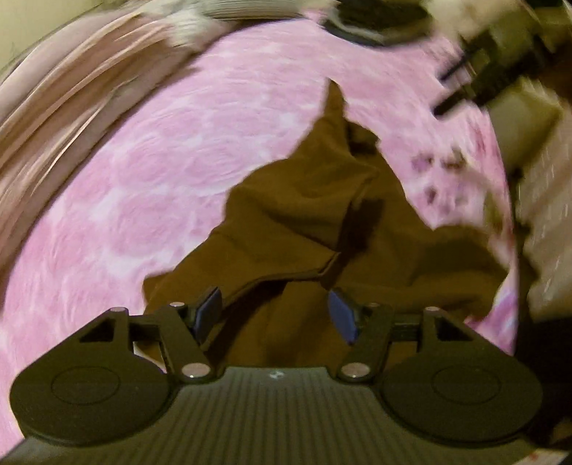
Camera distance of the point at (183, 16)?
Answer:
70.3 centimeters from the camera.
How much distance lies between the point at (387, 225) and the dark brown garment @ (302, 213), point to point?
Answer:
~11.3 centimeters
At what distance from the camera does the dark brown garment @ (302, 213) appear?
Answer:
Roughly 28.1 centimeters.
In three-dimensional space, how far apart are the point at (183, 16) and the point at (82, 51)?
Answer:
Estimated: 53.9 centimeters.
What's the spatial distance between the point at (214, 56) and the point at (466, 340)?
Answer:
Around 91.1 centimeters, point to point.
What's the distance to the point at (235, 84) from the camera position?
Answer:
Looks like 58.7 centimeters.
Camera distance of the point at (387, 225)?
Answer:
About 31.9 centimeters.
